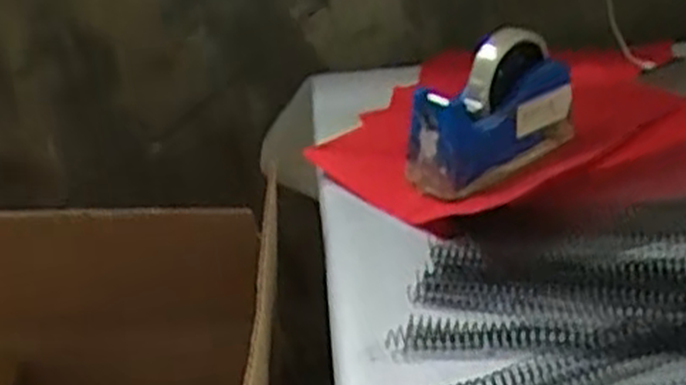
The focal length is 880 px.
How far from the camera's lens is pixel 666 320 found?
573 millimetres

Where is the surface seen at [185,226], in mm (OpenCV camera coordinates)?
(-121, 26, 673)

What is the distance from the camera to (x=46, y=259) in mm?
691

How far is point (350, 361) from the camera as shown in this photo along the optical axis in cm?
58.4

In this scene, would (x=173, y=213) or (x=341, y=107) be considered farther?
(x=341, y=107)

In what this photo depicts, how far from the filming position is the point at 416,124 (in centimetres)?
72.4

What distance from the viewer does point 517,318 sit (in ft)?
1.931

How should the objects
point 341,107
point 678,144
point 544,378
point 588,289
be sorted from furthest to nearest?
point 341,107
point 678,144
point 588,289
point 544,378

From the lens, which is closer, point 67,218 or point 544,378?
point 544,378

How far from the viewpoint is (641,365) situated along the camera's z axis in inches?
21.20

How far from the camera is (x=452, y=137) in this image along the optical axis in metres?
0.724

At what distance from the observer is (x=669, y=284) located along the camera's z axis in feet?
1.985

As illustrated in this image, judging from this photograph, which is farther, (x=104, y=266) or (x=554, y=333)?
(x=104, y=266)

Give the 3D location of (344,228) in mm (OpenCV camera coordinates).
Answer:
(1, 28, 687)

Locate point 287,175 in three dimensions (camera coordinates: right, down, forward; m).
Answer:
(-0.064, -0.020, 1.015)

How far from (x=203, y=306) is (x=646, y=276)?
361 millimetres

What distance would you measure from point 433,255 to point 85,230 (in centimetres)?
26.2

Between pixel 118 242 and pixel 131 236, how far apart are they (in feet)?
0.044

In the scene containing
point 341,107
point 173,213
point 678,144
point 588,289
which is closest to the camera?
point 588,289

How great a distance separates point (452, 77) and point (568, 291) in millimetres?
349

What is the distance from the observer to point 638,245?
2.146ft

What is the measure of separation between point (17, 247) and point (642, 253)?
0.474 metres

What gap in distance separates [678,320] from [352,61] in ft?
2.119
